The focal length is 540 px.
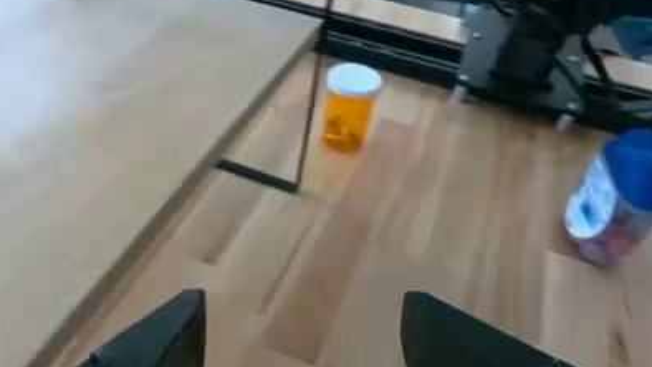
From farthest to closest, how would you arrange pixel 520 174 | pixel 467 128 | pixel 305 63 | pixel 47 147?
pixel 305 63 > pixel 467 128 > pixel 520 174 > pixel 47 147

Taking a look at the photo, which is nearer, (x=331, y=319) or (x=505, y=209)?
(x=331, y=319)

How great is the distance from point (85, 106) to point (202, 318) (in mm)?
196

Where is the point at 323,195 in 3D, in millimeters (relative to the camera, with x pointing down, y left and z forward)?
(11, 3, 451)

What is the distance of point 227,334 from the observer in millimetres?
337

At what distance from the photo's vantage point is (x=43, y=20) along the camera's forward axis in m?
0.310

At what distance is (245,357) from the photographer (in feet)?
1.074

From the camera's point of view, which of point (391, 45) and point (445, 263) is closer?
point (445, 263)

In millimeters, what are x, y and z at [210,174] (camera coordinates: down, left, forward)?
(-8, 99, 452)

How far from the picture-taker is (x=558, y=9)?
1.769ft

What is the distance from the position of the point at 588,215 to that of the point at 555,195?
2.62 inches

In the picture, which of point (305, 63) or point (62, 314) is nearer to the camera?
point (62, 314)

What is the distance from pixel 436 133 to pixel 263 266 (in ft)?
0.803

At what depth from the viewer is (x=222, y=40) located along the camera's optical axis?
0.319 m

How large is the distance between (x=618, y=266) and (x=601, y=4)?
0.248 meters

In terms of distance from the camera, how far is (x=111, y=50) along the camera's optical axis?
0.295 metres

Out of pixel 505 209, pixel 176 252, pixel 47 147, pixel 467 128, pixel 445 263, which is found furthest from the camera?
pixel 467 128

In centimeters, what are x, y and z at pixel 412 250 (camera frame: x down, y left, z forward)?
(5.2, -6.5, 41.9)

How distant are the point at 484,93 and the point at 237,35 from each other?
13.21 inches

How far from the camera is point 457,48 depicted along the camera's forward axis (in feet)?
2.098

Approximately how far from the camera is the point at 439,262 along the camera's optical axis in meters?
0.414

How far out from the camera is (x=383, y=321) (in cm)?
36.5

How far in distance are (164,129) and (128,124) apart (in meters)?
0.017
